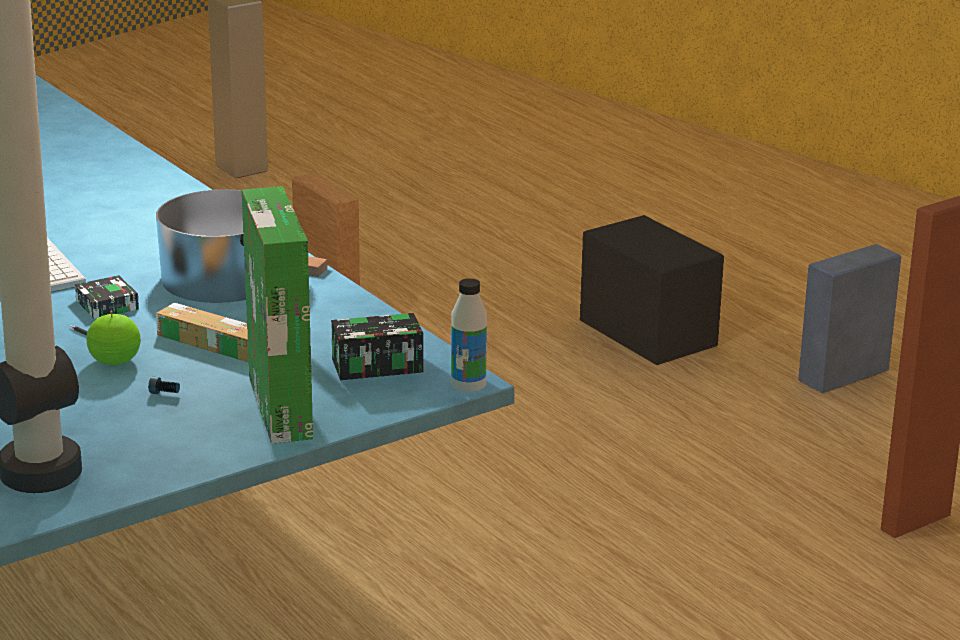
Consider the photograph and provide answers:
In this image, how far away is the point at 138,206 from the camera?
352.6cm

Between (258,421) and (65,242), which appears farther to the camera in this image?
(65,242)

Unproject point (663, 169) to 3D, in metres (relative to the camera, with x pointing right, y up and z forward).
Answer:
(0.543, 0.445, 5.915)

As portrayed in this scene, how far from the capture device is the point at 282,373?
2709mm

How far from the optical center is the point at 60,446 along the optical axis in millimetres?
2643

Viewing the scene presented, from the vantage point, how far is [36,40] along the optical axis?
6.79 m

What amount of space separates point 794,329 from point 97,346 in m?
2.41

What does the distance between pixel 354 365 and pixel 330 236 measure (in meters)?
1.57

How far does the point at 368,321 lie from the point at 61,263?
0.60 m

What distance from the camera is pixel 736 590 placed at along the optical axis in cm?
386.7

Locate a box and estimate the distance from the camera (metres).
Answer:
(203, 330), 3.000 metres

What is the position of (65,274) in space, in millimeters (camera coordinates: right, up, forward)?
(-667, 73, 3220)

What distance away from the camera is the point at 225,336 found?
9.778 ft

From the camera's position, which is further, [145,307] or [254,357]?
[145,307]

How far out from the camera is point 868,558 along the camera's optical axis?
3978 mm

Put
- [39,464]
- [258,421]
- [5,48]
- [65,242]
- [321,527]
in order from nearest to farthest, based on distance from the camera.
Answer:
1. [5,48]
2. [39,464]
3. [258,421]
4. [65,242]
5. [321,527]

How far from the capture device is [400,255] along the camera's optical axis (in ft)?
17.44

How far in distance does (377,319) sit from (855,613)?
1328 millimetres
